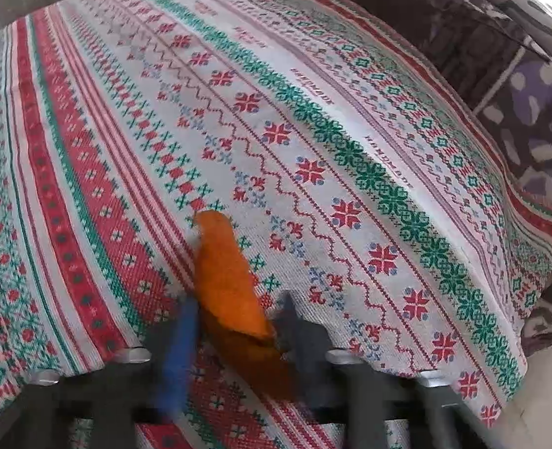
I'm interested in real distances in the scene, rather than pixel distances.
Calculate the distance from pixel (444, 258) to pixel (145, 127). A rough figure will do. Approx. 183 mm
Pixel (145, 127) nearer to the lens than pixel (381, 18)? Yes
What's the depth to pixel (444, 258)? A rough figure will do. Approx. 145 mm
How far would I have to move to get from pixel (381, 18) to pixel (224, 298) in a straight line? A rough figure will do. Approx. 323 mm
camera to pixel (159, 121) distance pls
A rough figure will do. Approx. 163 mm
